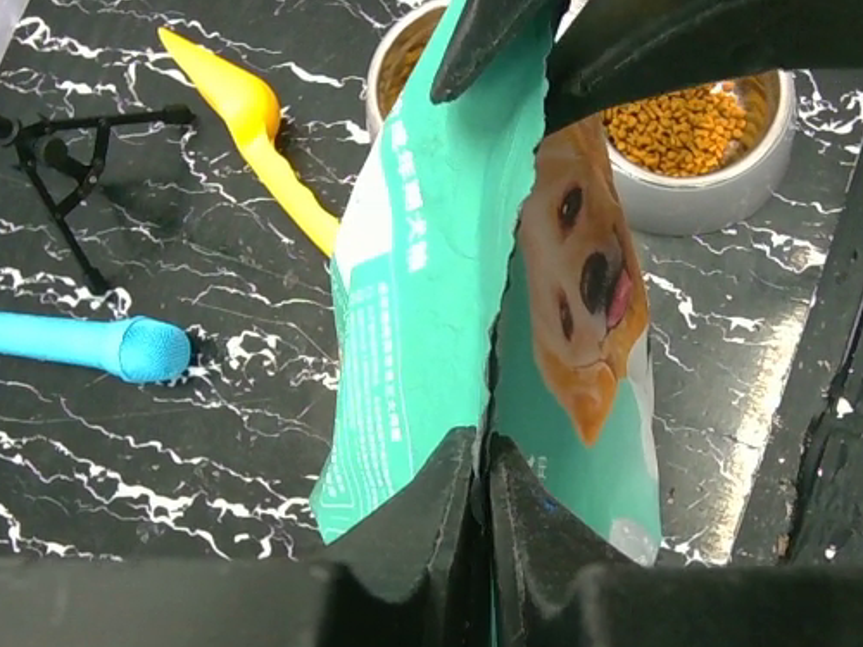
Left or right of the gripper: the yellow scoop at (x=235, y=92)? left
Would the gripper still be short of the yellow scoop at (x=235, y=92) after advancing 600 millimetres in the direction it points? Write 1 for yes and 0 for no. 0
